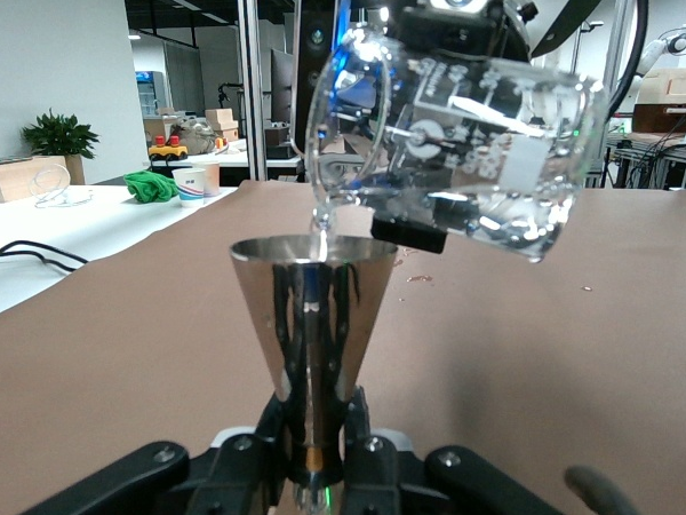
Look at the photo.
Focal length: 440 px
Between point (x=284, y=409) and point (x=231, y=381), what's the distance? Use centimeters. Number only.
25.6

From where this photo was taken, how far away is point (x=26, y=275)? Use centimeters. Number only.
62.7

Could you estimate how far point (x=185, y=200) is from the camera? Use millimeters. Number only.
1044

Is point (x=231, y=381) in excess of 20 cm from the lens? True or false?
true

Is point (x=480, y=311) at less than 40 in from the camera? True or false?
true

